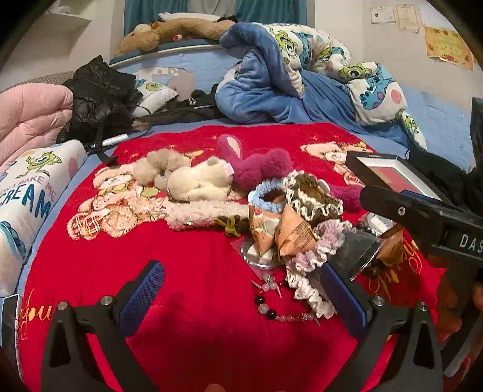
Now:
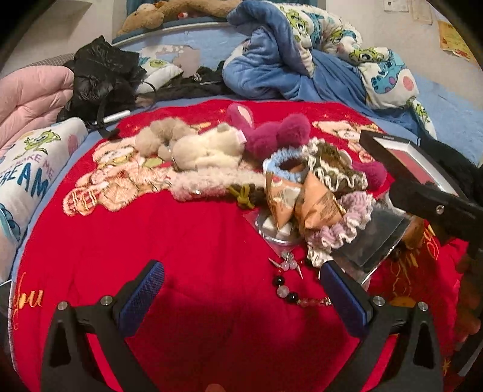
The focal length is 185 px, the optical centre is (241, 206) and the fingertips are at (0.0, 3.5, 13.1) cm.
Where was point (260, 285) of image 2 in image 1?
[245, 304]
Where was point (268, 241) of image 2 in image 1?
[252, 265]
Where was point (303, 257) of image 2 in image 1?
[282, 279]
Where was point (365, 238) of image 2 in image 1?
[339, 260]
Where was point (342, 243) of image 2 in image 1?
[314, 267]
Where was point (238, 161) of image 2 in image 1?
[227, 191]
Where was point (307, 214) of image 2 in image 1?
[282, 244]
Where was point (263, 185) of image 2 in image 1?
[248, 216]
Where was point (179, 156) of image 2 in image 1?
[173, 188]
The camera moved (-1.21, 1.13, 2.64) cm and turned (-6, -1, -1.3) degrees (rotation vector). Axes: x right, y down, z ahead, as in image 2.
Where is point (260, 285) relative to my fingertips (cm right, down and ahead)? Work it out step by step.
Match in image 1: (245, 304)
Lens distortion: too large to triangulate
Depth ≈ 14.2 cm
Right of the camera ≈ 1.5 cm
Down from the camera ≈ 6.5 cm
Offset = (right, down, depth) − fingertips = (1.5, 6.5, 14.2) − (0.0, 3.5, 13.1) = (1.5, 3.0, 1.1) cm
Would the fingertips close on that exact spot? no
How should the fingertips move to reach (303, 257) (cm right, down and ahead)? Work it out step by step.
Match in image 1: (282, 279)
Lens distortion: small
Corrected for the turn = (282, 279) rotated by (6, 1, 1.3) degrees = (283, 259)
Shift in x = 283 − 303 = -20 px
Pixels from centre = 283 − 241 = 42 px
Depth = (focal length × move right − pixels from centre × move ahead) / shift = (185 × (-1.21) − 42 × 2.64) / (-20) = (-223.85 − 110.88) / (-20) = -334.73 / (-20) = 16.7 cm
Right of the camera ≈ 6.0 cm
Down from the camera ≈ 4.9 cm
Offset = (right, down, depth) − fingertips = (6.0, 4.9, 16.7) − (0.0, 3.5, 13.1) = (6.0, 1.4, 3.6) cm
Would the fingertips close on that exact spot? no
